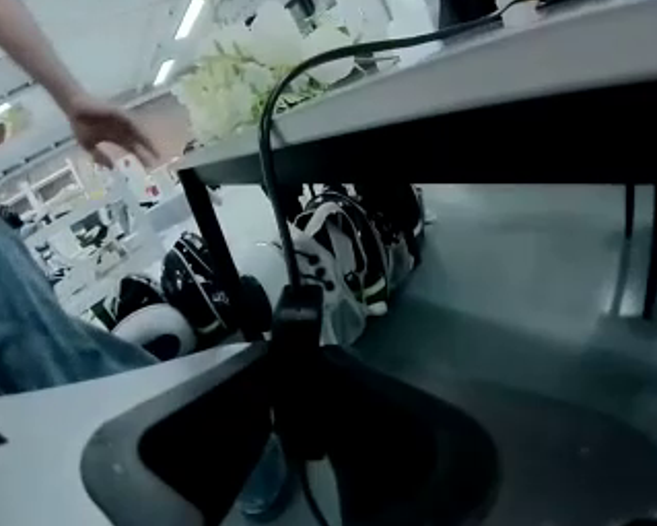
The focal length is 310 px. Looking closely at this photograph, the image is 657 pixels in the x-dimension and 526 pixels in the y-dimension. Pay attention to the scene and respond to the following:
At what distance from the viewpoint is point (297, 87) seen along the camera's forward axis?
194 millimetres

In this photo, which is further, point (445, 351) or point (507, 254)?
point (507, 254)

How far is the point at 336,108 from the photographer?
72 mm

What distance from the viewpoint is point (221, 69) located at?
0.193 metres

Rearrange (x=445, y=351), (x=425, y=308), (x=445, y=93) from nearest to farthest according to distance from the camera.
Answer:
(x=445, y=93)
(x=445, y=351)
(x=425, y=308)

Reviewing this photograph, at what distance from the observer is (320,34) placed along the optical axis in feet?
0.573

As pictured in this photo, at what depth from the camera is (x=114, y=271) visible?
1.379 meters

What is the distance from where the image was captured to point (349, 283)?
0.930 meters

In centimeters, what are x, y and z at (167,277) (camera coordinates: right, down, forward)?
(-63.8, 7.6, 117.0)

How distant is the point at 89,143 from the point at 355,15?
3435 mm

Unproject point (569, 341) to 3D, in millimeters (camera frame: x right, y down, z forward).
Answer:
(592, 215, 695)

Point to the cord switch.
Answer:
[291,316]

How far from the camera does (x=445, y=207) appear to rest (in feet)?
4.774

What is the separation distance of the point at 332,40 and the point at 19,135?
1.602 metres

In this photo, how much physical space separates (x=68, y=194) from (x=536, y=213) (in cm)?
219.3

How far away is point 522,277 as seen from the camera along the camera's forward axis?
0.930 metres

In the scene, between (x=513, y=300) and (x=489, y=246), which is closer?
(x=513, y=300)

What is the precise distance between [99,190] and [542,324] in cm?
177.1
